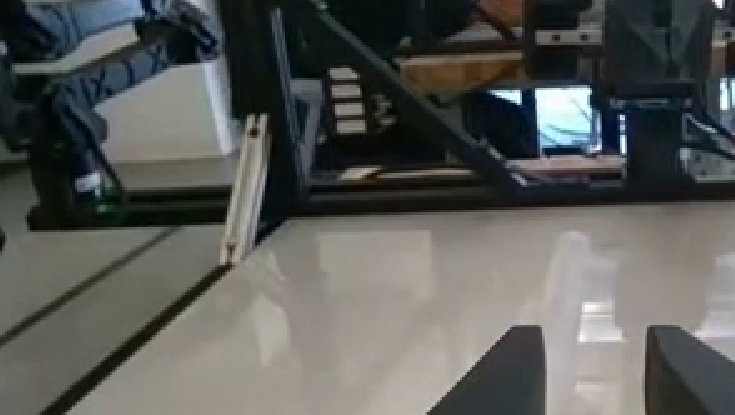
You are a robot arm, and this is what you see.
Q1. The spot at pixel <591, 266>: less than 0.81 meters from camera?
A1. Yes

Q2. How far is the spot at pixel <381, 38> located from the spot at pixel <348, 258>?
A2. 1.420 meters

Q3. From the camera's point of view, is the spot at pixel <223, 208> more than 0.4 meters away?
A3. Yes

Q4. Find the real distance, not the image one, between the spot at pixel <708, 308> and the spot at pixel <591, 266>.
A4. 0.114 meters

